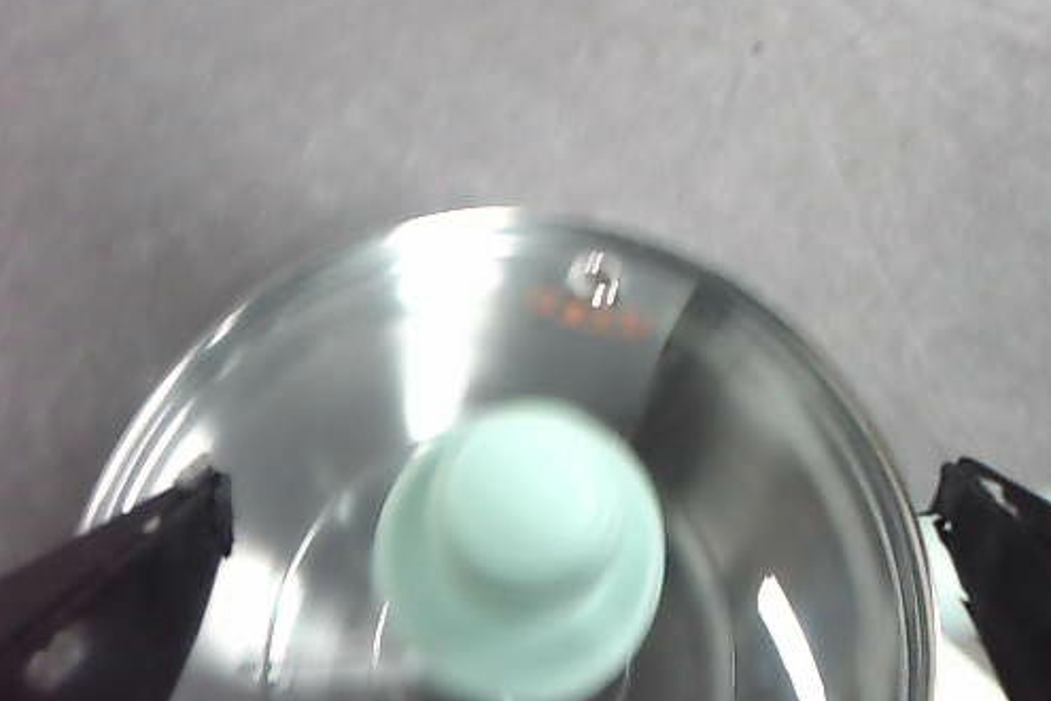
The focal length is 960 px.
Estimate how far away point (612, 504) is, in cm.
15.1
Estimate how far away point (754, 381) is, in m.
0.23
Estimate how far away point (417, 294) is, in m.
0.22
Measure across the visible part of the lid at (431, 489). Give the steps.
Physical size ≈ 15.7 cm
Endpoints: (96, 492), (898, 487)
Size in the image = √((898 - 96)² + (492 - 487)²) = 802 px
